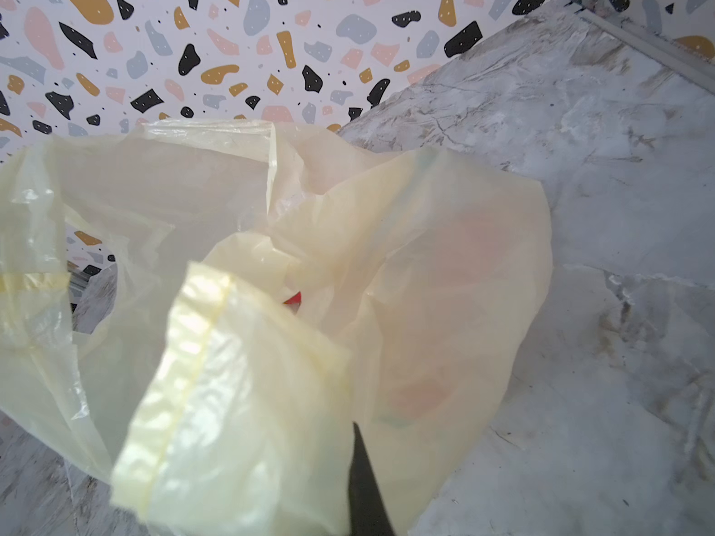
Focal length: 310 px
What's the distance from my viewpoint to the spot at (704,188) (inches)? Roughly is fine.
10
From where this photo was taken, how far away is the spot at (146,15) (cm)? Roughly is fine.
43
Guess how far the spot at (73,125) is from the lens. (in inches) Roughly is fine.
21
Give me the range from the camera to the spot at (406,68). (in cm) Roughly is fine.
51
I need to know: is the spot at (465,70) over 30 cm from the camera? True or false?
True
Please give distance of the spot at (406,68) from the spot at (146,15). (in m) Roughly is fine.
0.40
